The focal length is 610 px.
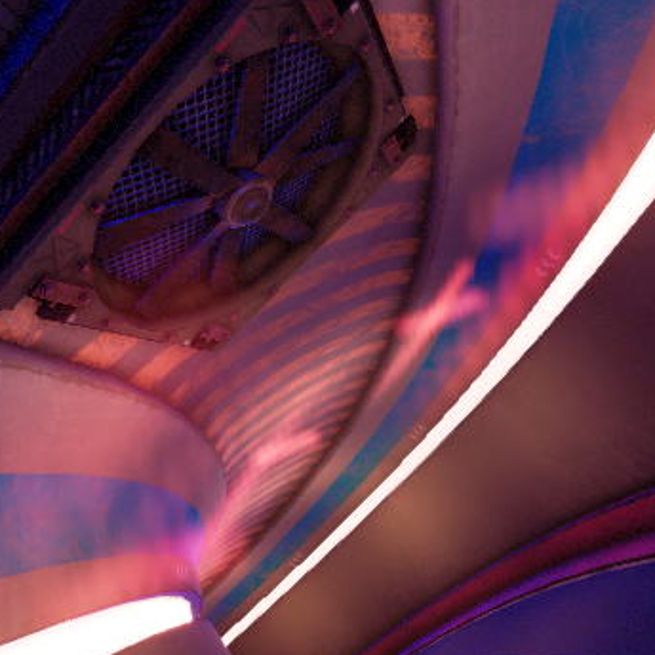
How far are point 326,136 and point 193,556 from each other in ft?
45.6

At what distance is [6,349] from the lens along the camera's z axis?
854 centimetres

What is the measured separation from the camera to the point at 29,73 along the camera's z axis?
19.5ft

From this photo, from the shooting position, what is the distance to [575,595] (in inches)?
834

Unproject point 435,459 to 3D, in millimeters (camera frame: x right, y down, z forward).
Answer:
(5633, 6948, 30782)

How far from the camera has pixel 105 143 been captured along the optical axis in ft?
22.2

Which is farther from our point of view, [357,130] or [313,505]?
[313,505]

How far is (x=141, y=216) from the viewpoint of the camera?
8367 mm

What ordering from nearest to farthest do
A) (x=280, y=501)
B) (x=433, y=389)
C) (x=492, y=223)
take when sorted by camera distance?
(x=492, y=223)
(x=433, y=389)
(x=280, y=501)

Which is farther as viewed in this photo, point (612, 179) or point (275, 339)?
point (275, 339)

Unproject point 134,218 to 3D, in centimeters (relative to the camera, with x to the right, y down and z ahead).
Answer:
(-251, -139, 831)

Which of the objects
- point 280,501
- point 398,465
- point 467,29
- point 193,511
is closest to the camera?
point 467,29

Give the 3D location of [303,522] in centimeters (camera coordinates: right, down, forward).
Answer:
(-146, 1270, 3827)

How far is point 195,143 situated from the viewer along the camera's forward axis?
834cm

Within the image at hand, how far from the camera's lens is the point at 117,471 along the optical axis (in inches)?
468

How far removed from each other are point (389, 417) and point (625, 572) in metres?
12.9

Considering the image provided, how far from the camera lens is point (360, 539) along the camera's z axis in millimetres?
37330

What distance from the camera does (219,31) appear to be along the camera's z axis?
6548mm

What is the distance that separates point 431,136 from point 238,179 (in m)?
5.73

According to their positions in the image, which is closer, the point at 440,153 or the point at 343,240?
the point at 440,153

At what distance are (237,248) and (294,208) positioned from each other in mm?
1542

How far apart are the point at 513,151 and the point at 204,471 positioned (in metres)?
11.4

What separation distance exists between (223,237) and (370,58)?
3.42 m
